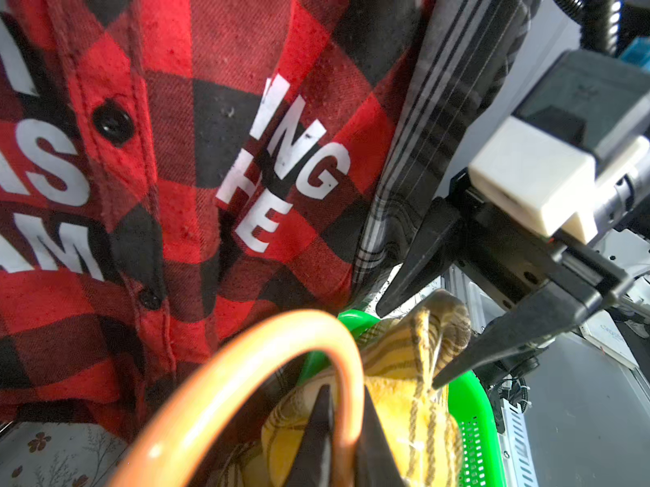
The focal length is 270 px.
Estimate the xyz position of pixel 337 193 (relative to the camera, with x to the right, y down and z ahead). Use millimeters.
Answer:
(9, -31, 181)

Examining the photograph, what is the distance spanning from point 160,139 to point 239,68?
0.040 metres

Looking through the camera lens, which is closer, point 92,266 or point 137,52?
point 137,52

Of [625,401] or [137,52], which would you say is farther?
[625,401]

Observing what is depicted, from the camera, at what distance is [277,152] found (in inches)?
6.06

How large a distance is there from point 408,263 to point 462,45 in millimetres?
121

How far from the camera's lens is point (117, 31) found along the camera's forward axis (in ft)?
0.289

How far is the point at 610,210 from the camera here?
0.495 ft

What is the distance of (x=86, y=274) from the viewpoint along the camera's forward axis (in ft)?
0.585

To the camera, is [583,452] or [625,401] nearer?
[583,452]

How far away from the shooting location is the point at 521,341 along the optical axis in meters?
0.127

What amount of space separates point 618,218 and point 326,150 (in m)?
0.182

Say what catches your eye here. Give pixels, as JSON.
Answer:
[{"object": "orange hanger", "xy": [246, 371]}]

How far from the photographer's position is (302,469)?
0.062 metres

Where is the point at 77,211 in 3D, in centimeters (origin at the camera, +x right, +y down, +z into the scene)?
(-13.0, -1.6, 15.2)

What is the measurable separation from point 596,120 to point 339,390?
95 millimetres

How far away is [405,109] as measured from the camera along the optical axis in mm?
149

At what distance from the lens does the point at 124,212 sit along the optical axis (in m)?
0.121
